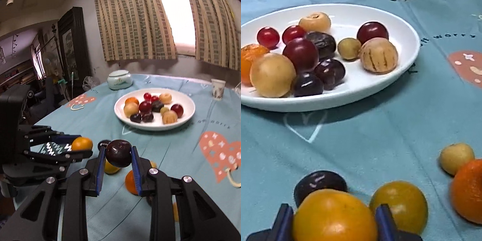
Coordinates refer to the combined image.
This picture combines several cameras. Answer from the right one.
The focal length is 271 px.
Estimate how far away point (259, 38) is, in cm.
33.1
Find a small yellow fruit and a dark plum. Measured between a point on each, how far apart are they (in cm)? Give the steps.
Small yellow fruit: pixel (456, 157), depth ≈ 18.6 cm
Dark plum: pixel (318, 182), depth ≈ 17.3 cm
Gap across the image ≈ 10.2 cm
Depth gap = 18.6 - 17.3 = 1.3 cm
Distance = sqrt(gap across the image^2 + depth gap^2) = sqrt(10.2^2 + 1.3^2) = 10.3 cm
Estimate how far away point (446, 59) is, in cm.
31.2
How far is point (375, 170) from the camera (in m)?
0.203
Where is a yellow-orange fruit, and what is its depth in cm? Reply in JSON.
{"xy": [334, 234], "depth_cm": 10.1}
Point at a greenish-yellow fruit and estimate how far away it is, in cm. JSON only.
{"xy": [401, 203], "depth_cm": 14.7}
